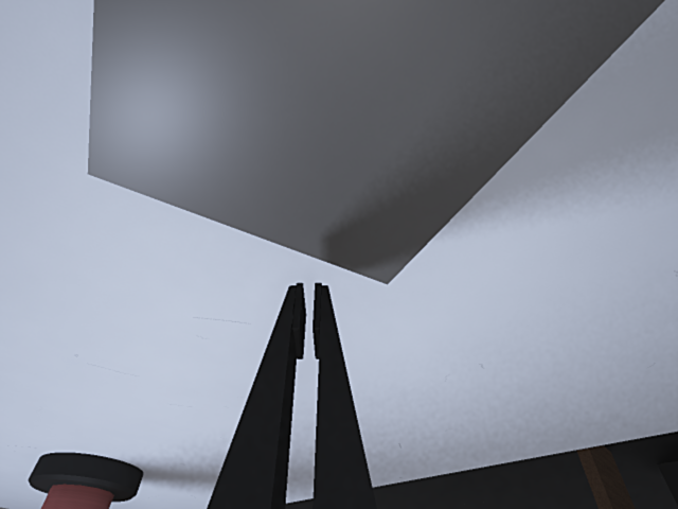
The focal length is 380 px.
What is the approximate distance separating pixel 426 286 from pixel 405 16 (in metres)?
0.098

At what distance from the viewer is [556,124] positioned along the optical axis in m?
0.100

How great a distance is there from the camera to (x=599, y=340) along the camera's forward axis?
0.573 feet

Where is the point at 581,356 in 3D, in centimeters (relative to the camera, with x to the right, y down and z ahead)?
(11.8, 5.0, 18.5)

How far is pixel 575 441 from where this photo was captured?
0.883 ft

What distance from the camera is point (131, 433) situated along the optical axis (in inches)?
11.24

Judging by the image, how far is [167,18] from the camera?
0.257 feet

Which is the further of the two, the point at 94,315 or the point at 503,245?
the point at 94,315

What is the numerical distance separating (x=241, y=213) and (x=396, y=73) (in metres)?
0.060

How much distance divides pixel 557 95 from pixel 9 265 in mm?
195

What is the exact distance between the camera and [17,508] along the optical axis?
0.521 m

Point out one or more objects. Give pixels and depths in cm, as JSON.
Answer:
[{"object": "tile", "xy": [335, 108], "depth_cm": 9.1}]

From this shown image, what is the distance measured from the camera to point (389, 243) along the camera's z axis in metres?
0.123

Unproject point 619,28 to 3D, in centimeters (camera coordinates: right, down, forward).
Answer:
(5.7, -4.6, 7.7)

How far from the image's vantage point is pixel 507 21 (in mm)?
77

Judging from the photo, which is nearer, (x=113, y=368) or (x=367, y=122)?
(x=367, y=122)

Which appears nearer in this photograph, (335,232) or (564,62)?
(564,62)

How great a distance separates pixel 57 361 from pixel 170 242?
130 mm
